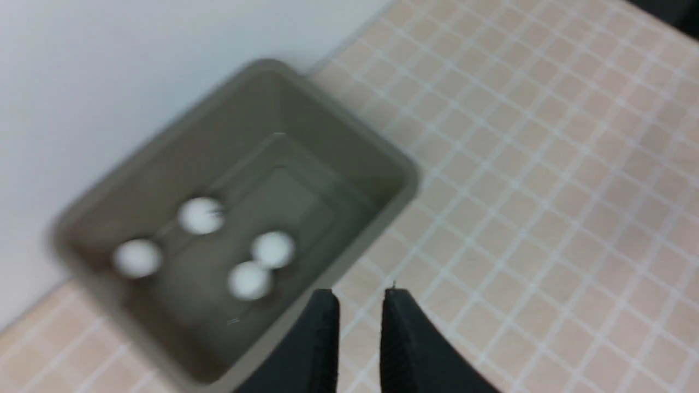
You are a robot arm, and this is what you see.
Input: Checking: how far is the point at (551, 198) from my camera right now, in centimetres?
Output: 57.4 centimetres
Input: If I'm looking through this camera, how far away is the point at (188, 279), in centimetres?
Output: 53.5 centimetres
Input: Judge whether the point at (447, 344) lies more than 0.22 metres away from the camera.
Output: no
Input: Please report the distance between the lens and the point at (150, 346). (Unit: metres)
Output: 0.416 metres
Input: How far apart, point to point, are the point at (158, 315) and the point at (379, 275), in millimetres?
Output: 225 millimetres
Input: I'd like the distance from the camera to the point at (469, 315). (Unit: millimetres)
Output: 513 millimetres
